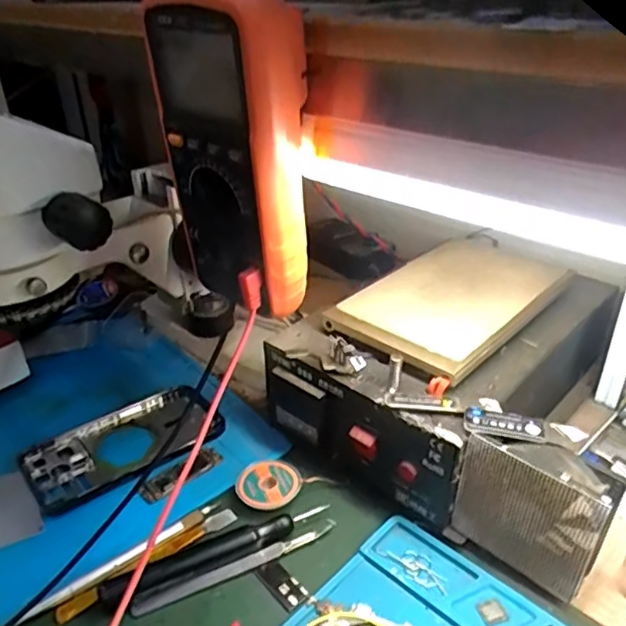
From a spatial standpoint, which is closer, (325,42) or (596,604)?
(325,42)

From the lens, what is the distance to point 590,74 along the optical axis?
229 millimetres

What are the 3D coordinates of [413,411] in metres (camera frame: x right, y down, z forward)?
(0.062, 0.061, 0.360)

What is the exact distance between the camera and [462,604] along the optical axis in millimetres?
338

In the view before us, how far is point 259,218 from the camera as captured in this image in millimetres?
320

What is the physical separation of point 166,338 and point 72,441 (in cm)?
14.5

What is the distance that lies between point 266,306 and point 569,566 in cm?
22.9

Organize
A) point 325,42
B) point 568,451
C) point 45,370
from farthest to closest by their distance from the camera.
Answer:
point 45,370 > point 568,451 > point 325,42

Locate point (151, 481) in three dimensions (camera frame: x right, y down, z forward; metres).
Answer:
(-0.118, 0.123, 0.421)

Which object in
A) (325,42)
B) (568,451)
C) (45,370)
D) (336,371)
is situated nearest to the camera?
(325,42)

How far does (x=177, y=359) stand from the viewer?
1.803 feet

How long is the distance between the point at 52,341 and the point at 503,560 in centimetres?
46.0

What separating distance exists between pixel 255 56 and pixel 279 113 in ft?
0.104

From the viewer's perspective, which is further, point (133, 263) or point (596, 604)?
point (133, 263)

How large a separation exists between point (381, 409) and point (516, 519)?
100 mm

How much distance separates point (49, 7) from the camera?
478mm

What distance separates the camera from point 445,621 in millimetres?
333

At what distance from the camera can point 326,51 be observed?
30.1cm

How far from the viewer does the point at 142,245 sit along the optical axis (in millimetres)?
452

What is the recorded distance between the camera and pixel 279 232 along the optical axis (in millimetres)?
329

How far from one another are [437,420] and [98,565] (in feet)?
0.754

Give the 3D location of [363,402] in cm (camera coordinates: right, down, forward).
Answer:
(3.3, 5.8, 38.0)

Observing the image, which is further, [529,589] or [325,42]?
[529,589]
